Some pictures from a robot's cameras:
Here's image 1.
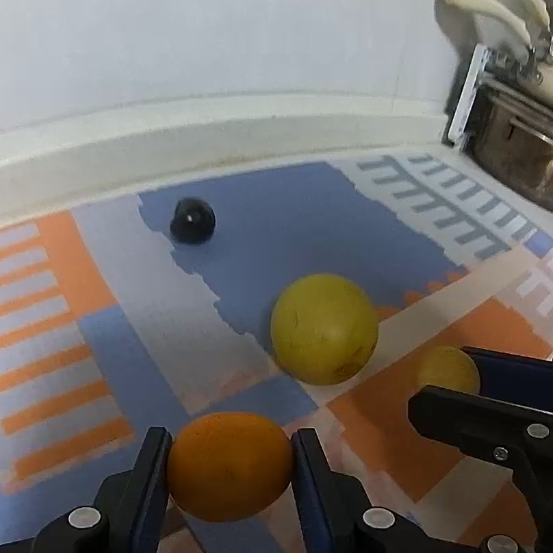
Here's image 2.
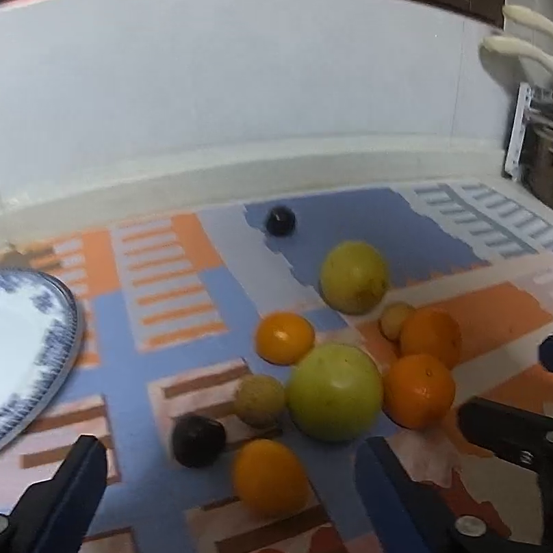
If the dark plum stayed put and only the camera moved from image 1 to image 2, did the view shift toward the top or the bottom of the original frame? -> the top
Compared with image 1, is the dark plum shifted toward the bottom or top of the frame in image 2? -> bottom
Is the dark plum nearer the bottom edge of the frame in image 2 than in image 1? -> yes
